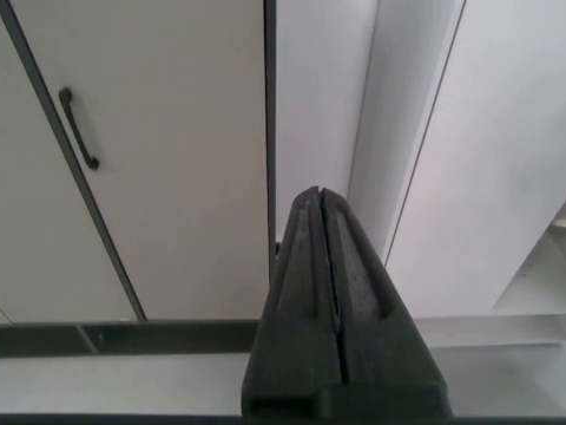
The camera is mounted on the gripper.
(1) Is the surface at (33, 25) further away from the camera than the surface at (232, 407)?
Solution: No.
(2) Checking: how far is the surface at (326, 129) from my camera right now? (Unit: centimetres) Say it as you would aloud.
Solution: Seventy-seven centimetres.
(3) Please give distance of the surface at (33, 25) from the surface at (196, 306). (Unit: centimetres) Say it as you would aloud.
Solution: Forty-nine centimetres.
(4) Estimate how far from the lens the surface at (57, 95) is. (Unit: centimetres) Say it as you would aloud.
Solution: Forty-four centimetres.
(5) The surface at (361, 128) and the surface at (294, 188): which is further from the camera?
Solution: The surface at (294, 188).
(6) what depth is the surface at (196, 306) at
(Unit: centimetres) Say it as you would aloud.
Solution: Seventy-one centimetres.
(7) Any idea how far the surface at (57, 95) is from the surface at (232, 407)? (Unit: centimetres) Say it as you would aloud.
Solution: Sixty-two centimetres.
